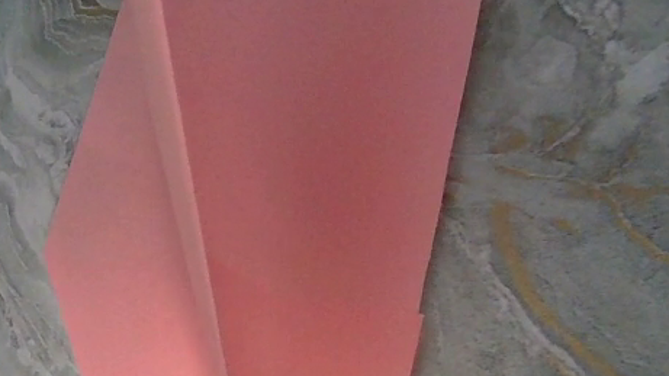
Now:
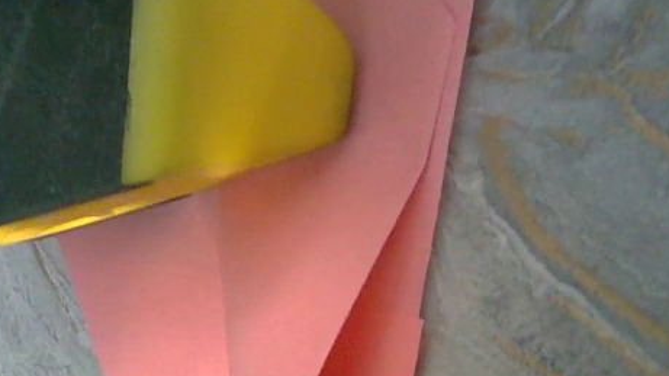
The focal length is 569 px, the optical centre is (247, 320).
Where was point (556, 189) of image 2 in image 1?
[554, 267]
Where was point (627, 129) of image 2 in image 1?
[616, 229]
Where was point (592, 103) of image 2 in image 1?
[589, 205]
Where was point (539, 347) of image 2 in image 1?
out of view
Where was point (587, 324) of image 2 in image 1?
out of view
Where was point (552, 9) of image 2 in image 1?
[561, 131]
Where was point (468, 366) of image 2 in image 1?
out of view
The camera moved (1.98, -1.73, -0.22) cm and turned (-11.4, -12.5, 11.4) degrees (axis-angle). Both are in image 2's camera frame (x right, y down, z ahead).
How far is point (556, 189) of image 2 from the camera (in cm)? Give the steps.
Same point in image 1: (554, 267)
Lens distortion: small
With the camera's turn undone = (554, 267) rotated by (11.4, 12.5, -11.4) degrees = (729, 41)
Shift in x = 729 - 556 = 173 px
Pixels from centre = 729 - 247 = 482 px
Depth = (focal length · move right - pixels from centre · move ahead) / shift = (569 · 1.98 - 482 · (-0.22)) / 173 = (1126.62 - (-106.04)) / 173 = 1232.66 / 173 = 7.1 cm
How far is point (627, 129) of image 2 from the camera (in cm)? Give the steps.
Same point in image 1: (616, 229)
Lens distortion: small
With the camera's turn undone = (616, 229) rotated by (11.4, 12.5, -11.4) degrees = (817, -33)
Shift in x = 817 - 627 = 190 px
Pixels from centre = 817 - 247 = 570 px
Depth = (focal length · move right - pixels from centre · move ahead) / shift = (569 · 1.98 - 570 · (-0.22)) / 190 = (1126.62 - (-125.4)) / 190 = 1252.02 / 190 = 6.6 cm
